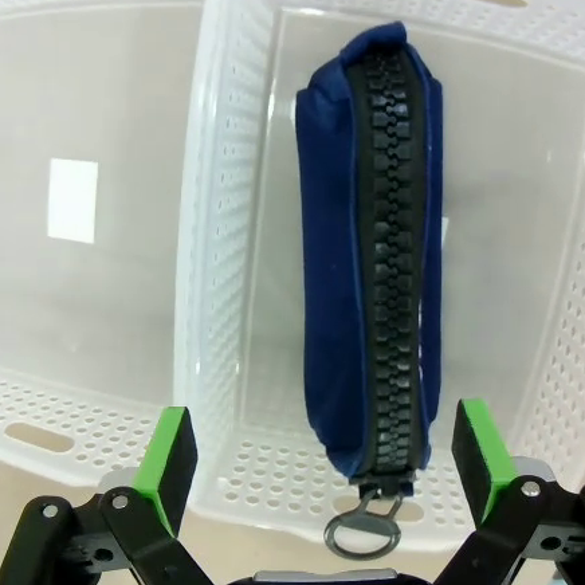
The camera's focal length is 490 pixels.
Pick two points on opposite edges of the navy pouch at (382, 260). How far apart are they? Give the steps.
True size: about 7.2 cm
Opposite edges: (305, 263), (440, 259)
Apparent size = sqrt((440 - 305)^2 + (263 - 259)^2) = 135 px
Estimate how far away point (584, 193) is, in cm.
25.0
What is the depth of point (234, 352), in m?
0.28
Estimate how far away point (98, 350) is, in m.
0.30
